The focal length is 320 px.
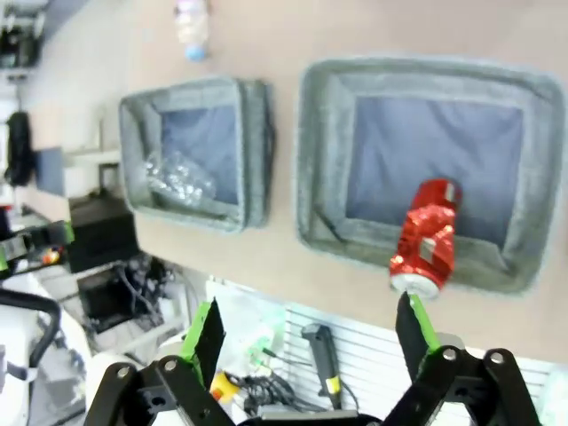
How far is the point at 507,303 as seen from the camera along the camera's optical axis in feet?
1.08

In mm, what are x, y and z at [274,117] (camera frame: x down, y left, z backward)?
(-147, 10, -454)

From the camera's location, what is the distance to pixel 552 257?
0.29 meters

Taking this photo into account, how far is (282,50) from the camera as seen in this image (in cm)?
42.3

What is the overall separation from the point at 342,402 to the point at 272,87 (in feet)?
2.21

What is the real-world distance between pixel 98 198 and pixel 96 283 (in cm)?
75.9

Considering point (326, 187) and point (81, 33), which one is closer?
point (326, 187)

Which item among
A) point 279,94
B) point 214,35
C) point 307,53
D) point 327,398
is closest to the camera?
point 307,53

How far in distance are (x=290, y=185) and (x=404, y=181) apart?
0.539ft

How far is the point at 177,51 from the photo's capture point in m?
0.53

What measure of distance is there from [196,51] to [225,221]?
27.8cm

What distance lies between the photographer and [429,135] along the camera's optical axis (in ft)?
1.12

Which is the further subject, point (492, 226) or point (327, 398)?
point (327, 398)

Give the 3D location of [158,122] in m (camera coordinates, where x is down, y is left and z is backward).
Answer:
(-0.185, 0.236, -0.577)

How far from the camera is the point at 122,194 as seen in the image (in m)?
2.12

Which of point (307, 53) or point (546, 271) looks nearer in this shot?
point (546, 271)

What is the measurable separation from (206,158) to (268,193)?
135 mm

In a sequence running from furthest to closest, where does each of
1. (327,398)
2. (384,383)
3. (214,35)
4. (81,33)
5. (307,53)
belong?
(81,33) > (327,398) > (384,383) > (214,35) > (307,53)

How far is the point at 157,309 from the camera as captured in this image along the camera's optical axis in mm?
2321

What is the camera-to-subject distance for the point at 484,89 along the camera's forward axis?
0.946 ft

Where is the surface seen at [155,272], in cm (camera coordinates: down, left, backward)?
(38.3, 92.0, -224.3)

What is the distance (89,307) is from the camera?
2.15 meters
